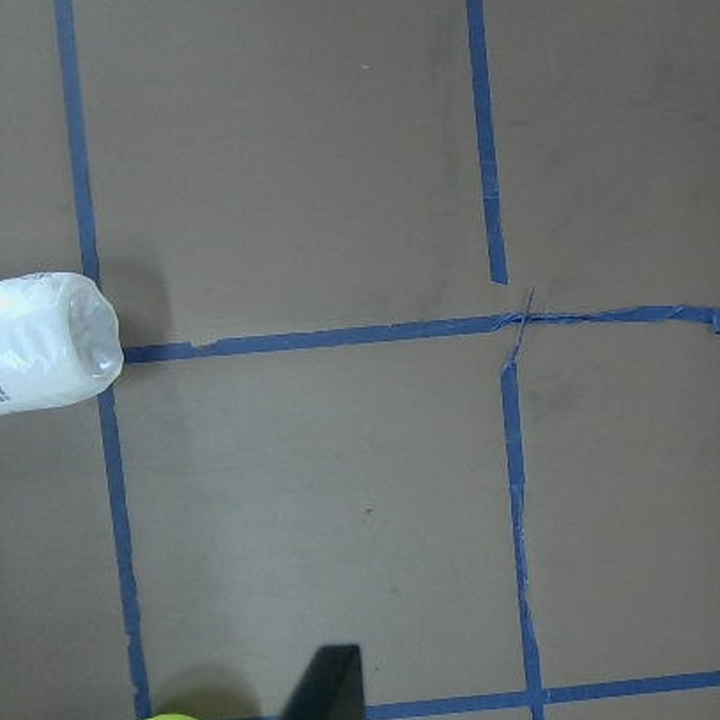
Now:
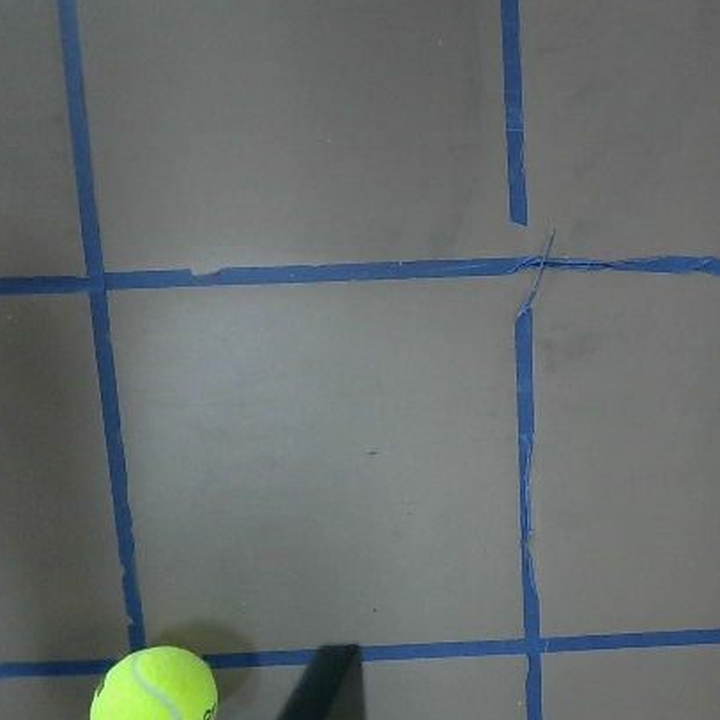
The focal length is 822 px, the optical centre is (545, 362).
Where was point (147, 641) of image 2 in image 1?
[153, 709]
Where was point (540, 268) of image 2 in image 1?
[522, 323]
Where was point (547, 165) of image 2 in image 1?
[523, 227]
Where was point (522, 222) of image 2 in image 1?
[503, 281]
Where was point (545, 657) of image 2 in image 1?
[548, 708]
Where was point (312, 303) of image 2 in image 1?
[306, 368]
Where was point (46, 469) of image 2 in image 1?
[53, 542]
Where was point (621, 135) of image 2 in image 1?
[591, 196]
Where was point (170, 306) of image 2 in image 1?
[171, 378]
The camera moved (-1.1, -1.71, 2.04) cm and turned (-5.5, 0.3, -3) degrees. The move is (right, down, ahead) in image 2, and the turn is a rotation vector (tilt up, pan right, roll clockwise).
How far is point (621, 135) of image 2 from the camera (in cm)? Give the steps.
In image 1: (591, 196)
Lens distortion: small
Corrected for the turn = (591, 196) rotated by (5.5, -0.3, 3) degrees = (599, 115)
Parallax in x = 599 - 621 = -22 px
Pixels from centre = 599 - 545 = 54 px
Depth = (focal length * move right - pixels from centre * move ahead) / parallax = (822 * (-1.1) - 54 * 2.04) / (-22) = (-904.2 - 110.16) / (-22) = -1014.36 / (-22) = 46.1 cm
